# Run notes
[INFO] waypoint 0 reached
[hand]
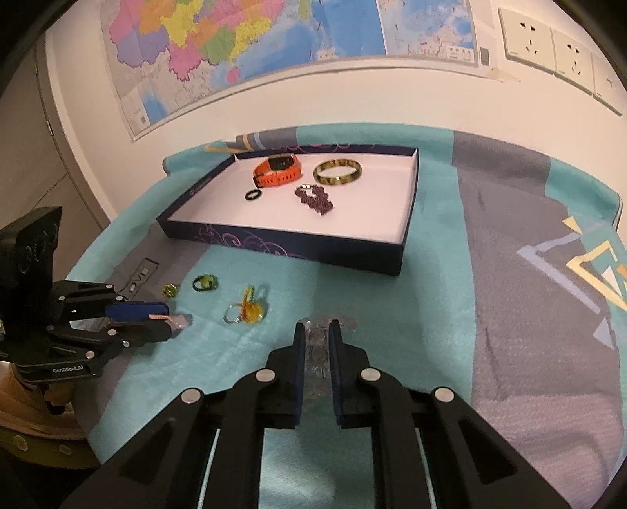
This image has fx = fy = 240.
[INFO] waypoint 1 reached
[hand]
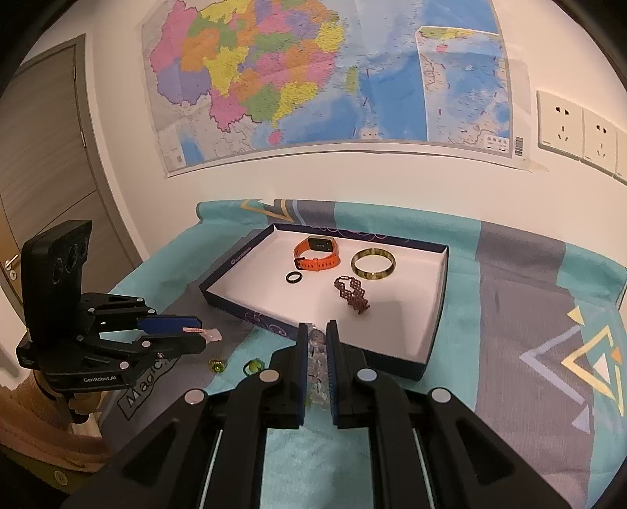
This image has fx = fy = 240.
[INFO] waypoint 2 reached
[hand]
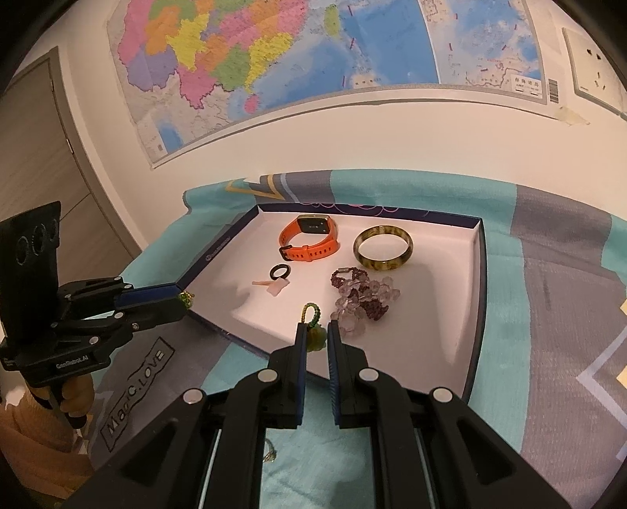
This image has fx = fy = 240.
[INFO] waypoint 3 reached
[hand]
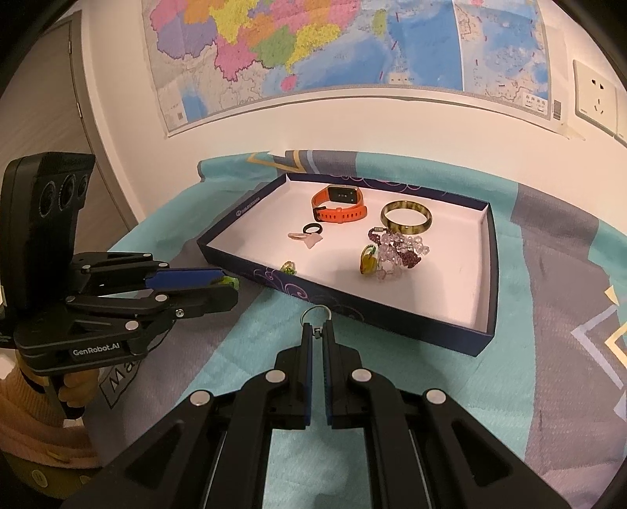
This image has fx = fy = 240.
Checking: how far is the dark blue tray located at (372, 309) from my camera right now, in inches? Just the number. 6
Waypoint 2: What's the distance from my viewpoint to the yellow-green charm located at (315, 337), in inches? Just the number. 5
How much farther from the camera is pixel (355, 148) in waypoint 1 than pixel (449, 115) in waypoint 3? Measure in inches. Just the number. 4
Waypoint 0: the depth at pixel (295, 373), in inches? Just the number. 3
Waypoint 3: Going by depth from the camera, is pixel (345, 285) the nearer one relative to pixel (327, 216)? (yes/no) Yes.
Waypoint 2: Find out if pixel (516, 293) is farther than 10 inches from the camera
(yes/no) No.
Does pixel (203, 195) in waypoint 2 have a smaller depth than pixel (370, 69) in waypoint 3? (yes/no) No.
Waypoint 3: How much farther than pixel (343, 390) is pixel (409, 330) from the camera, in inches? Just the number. 3
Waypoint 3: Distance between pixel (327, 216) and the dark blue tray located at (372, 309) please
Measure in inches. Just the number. 6
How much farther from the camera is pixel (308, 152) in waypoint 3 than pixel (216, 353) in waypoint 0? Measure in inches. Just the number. 9
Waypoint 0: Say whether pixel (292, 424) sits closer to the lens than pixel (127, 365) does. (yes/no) Yes.
